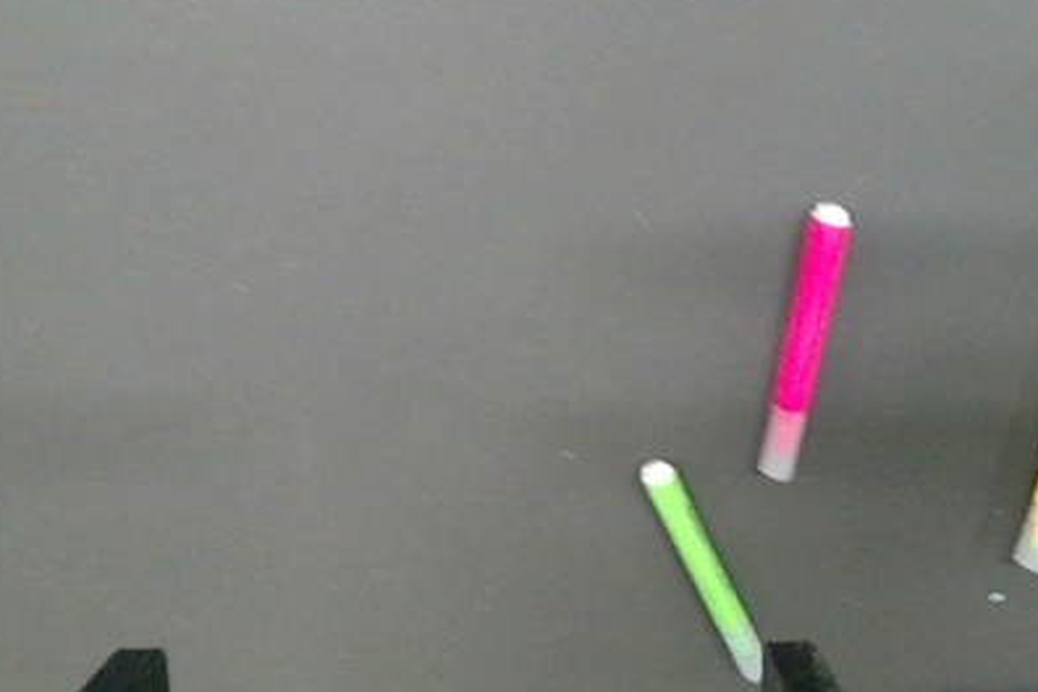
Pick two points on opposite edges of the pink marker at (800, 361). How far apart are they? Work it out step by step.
Actual size ≈ 13.6 cm
Opposite edges: (776, 480), (834, 206)
Size in the image = √((834 − 776)² + (480 − 206)²) = 280 px
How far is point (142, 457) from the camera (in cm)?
50.7
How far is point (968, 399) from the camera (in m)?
0.479
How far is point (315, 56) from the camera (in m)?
0.439
